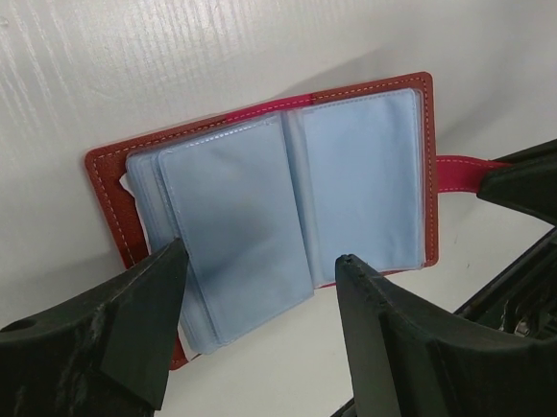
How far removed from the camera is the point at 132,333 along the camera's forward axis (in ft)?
0.31

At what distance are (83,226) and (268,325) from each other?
108 mm

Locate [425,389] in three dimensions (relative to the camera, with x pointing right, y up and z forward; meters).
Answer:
(0.024, -0.030, 0.061)

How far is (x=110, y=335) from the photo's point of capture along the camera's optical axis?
83mm

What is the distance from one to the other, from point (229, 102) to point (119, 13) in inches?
2.01

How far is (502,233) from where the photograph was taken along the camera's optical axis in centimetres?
32.8

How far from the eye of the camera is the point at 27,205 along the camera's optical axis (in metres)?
0.13

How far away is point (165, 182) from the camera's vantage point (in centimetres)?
14.3

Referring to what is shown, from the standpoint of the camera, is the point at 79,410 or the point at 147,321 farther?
the point at 147,321

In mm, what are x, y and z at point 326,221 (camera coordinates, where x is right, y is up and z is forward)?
(24, -7, 189)

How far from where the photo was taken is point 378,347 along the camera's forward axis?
0.09 m

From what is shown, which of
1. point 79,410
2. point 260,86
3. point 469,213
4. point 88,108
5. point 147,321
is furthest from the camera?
point 469,213

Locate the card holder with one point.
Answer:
[107,186]

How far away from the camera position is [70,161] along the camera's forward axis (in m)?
0.13

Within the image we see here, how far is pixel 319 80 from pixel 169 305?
125 millimetres

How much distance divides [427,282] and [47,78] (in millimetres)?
263

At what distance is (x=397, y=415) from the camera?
76 mm

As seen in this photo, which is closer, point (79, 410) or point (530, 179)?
point (79, 410)
